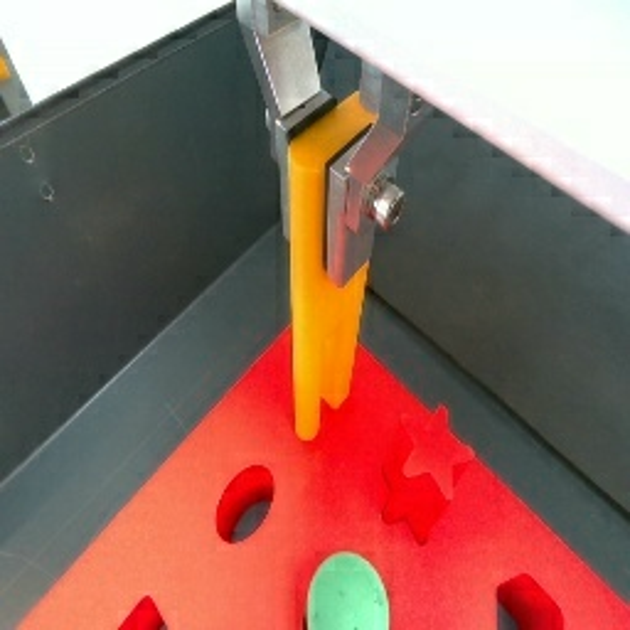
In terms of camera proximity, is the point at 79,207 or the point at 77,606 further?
the point at 79,207

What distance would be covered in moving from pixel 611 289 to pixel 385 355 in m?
0.159

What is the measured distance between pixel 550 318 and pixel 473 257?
6.3 cm

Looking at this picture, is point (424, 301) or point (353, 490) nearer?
point (353, 490)

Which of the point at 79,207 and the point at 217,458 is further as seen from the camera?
the point at 79,207

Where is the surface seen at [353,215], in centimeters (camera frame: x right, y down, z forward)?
(1.4, -2.2, 11.6)

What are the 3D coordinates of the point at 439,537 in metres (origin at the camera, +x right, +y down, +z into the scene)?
(0.072, 0.092, 0.209)

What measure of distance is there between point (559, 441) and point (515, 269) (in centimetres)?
9.9

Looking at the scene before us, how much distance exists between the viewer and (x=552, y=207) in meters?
0.271

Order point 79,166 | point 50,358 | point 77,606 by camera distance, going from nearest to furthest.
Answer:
1. point 77,606
2. point 79,166
3. point 50,358

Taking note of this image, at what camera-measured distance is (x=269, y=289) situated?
1.161 feet

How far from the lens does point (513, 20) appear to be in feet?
0.208

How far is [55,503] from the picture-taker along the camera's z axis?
0.264 metres

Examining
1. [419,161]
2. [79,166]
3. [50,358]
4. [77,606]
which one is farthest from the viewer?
[419,161]

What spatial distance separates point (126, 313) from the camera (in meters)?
0.303

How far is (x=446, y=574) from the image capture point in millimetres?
200

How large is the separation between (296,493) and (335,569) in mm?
67

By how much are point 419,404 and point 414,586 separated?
0.265 feet

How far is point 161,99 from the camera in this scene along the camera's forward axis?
0.272 m

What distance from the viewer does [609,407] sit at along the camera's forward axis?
0.259 metres

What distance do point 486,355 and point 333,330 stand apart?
178 millimetres

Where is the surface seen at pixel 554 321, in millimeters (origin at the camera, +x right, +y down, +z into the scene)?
(177, 3, 273)

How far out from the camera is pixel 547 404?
0.277m
